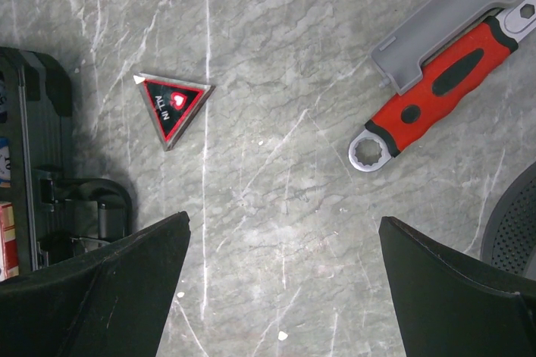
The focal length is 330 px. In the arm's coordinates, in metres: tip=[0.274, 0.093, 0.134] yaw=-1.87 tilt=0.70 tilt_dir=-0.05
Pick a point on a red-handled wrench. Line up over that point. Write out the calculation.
Red-handled wrench: pixel (430, 98)
Going straight down, the gripper lands at: (321, 174)
Error right in the picture ≈ 0.079 m
Error up in the picture ≈ 0.059 m
Picture right, in the arm's axes = (cos(yaw), sin(yaw)) = (cos(-1.87), sin(-1.87)) = (-0.295, -0.956)
Picture up, in the arm's axes = (-sin(yaw), cos(yaw)) = (0.956, -0.295)
Move = error right · picture right + error up · picture up = 0.079 · (-0.295, -0.956) + 0.059 · (0.956, -0.295) = (0.033, -0.093) m
Goal = tip + move = (0.274, 0.093) + (0.033, -0.093) = (0.307, 0.000) m
Distance to move = √(0.033² + (-0.093)²) = 0.099 m
Lined up to begin with (within 0.02 m)? 0.099 ≥ 0.02, so no
